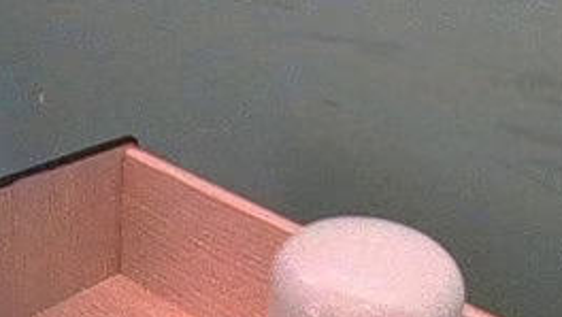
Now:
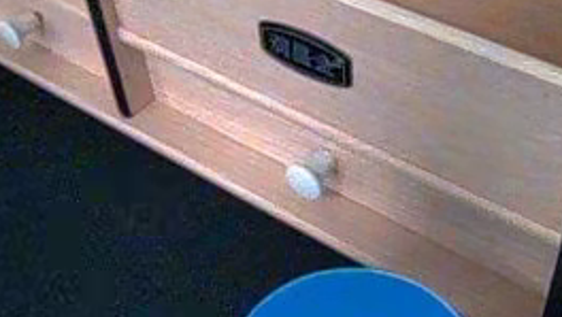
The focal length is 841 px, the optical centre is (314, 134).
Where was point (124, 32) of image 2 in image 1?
out of view
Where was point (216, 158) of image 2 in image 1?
out of view
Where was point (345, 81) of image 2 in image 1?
out of view
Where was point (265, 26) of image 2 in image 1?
out of view
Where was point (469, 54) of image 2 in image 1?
out of view
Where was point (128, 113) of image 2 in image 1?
out of view
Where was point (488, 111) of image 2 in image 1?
out of view
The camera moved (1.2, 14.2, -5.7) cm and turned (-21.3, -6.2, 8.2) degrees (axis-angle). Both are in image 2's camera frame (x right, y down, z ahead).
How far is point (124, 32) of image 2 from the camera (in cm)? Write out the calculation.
Same point in image 1: out of view, so can't triangulate
Depth ≈ 27.3 cm
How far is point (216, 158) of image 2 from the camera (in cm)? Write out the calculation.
Same point in image 1: out of view, so can't triangulate
Depth ≈ 28.2 cm
